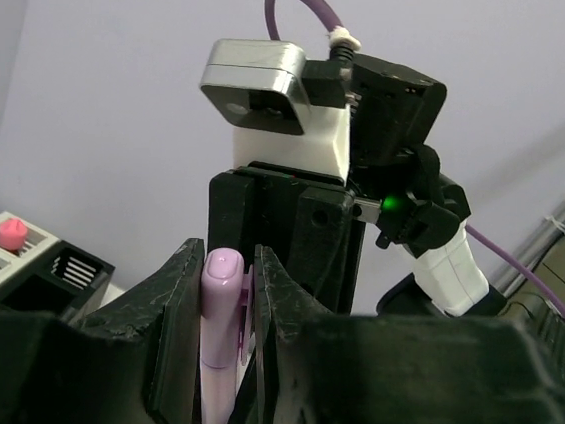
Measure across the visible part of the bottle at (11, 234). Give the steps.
Actual size ≈ 5.3 cm
Opposite edges: (4, 249), (19, 219)
Size in pixels = √((19 - 4)² + (249 - 219)²) = 34 px
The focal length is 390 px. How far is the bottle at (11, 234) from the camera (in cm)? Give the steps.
Depth = focal length · actual size / size in pixels = 390 · 5.3 / 34 = 60.8 cm
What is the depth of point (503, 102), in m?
0.63
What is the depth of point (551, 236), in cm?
67.3
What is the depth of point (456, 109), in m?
0.64
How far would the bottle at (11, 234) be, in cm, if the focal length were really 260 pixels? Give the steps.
Depth = focal length · actual size / size in pixels = 260 · 5.3 / 34 = 40.5 cm
